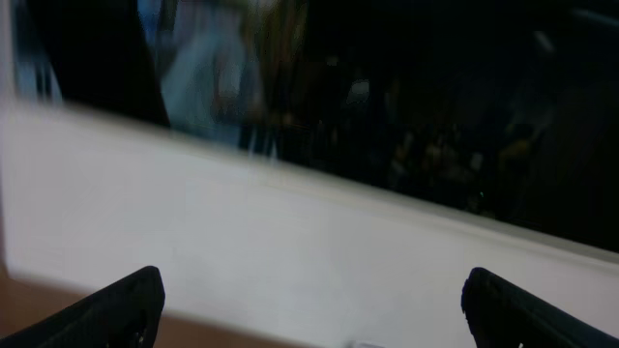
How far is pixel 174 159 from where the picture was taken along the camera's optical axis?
57.8cm

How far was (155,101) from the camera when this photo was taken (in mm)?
567

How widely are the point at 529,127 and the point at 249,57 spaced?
1.692 feet

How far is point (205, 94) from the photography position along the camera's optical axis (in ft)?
1.836

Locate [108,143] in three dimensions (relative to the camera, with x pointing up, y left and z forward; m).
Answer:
(0.057, 0.377, 0.578)

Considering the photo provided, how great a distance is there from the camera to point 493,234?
1.944 ft

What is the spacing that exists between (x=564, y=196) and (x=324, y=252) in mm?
478

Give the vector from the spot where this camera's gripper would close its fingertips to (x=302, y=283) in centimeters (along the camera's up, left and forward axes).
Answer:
(-19.0, 1.9, 54.7)

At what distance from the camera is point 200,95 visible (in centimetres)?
56.0

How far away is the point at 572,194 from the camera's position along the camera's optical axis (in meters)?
0.601

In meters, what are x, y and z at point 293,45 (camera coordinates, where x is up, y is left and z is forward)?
(0.217, 0.031, 0.529)

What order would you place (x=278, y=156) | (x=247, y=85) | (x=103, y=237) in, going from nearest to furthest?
1. (x=247, y=85)
2. (x=278, y=156)
3. (x=103, y=237)

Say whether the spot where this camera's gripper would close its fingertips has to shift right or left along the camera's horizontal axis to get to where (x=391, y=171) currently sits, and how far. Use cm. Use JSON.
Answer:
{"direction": "right", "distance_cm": 15.2}

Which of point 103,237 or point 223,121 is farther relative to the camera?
point 103,237

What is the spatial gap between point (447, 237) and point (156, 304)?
1.934 ft

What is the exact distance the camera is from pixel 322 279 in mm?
637

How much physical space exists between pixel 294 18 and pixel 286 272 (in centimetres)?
47.1

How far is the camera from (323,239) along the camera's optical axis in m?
0.608

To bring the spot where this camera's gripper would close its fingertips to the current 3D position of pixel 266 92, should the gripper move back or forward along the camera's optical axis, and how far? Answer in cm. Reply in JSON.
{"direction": "forward", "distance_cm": 46.0}

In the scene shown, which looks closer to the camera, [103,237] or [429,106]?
[429,106]

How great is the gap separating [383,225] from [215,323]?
423 mm

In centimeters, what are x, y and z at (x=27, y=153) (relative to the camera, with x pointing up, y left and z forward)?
(4.0, 54.2, 59.2)

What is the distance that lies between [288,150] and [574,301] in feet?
2.104

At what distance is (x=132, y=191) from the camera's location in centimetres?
60.3

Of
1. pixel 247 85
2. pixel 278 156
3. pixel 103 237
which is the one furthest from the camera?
pixel 103 237

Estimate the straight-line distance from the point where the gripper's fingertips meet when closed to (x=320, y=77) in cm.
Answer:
49.3

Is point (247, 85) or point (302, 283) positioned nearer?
point (247, 85)
